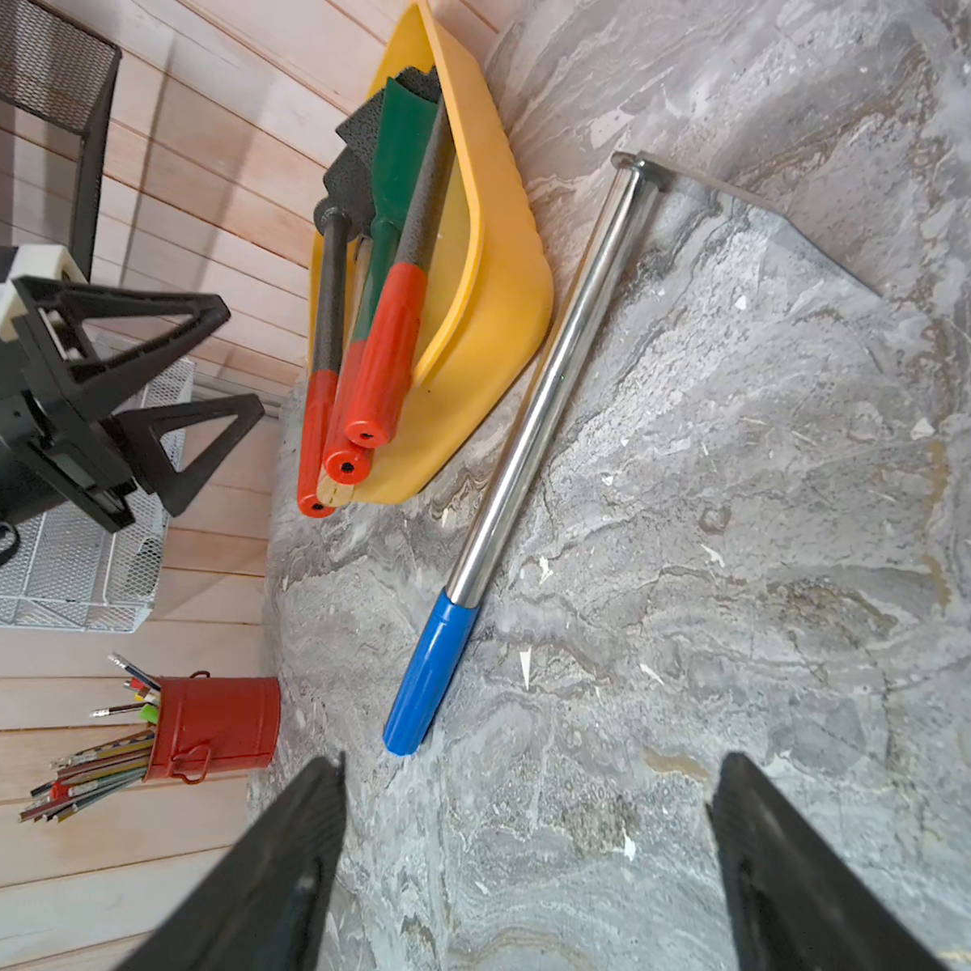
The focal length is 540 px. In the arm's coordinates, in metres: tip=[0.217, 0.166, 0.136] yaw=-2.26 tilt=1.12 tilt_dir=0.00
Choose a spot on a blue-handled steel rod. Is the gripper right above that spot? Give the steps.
Blue-handled steel rod: pixel (645, 176)
Going straight down, the gripper lands at: (866, 735)
Offset right in the picture: about -0.050 m
Offset up in the picture: about 0.231 m
Picture right, in the arm's axes = (cos(yaw), sin(yaw)) = (cos(-2.26), sin(-2.26)) = (-0.636, -0.772)
Picture up, in the arm's axes = (-sin(yaw), cos(yaw)) = (0.772, -0.636)
Move = offset right * picture right + offset up * picture up = -0.050 * (-0.636, -0.772) + 0.231 * (0.772, -0.636) = (0.210, -0.108) m
New position = tip + move = (0.217, 0.166) + (0.210, -0.108) = (0.427, 0.058) m
Distance to move = sqrt(0.210^2 + (-0.108)^2) = 0.236 m
Lined up (within 0.02 m)? 0.236 >= 0.02, so no
